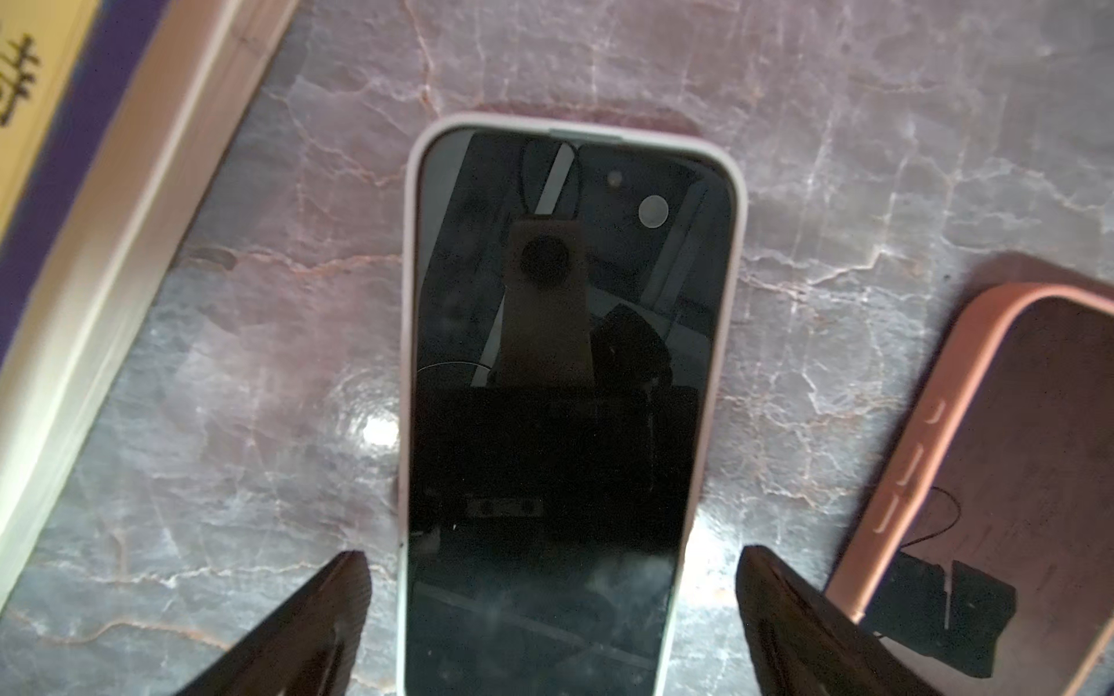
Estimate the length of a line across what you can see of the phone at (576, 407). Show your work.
Real size: about 7.8 cm
Endpoints: (401, 403), (711, 411)
Size in the image = sqrt((711 - 401)^2 + (411 - 403)^2) = 310 px
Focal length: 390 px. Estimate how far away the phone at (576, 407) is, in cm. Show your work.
Distance from the camera = focal length * real size / size in the image = 390 * 7.8 / 310 = 9.8 cm
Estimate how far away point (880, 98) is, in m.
0.094
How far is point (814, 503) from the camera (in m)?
0.112
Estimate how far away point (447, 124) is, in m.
0.087
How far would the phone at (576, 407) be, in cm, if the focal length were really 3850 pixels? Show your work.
Distance from the camera = focal length * real size / size in the image = 3850 * 7.8 / 310 = 96.9 cm
